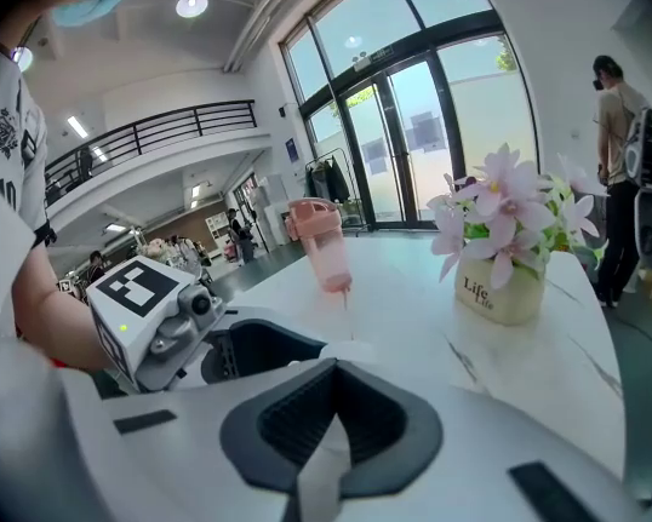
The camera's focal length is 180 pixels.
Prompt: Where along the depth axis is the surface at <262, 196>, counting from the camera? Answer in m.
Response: 4.22 meters.

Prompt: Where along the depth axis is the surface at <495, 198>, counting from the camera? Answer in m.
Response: 0.11 meters.

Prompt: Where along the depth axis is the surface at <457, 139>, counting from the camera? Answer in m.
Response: 1.62 meters.

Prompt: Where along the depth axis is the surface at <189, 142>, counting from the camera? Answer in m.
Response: 2.61 meters.

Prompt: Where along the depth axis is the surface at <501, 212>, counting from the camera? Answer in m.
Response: 0.11 meters.

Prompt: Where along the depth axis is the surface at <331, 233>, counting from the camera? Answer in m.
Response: 0.30 meters.

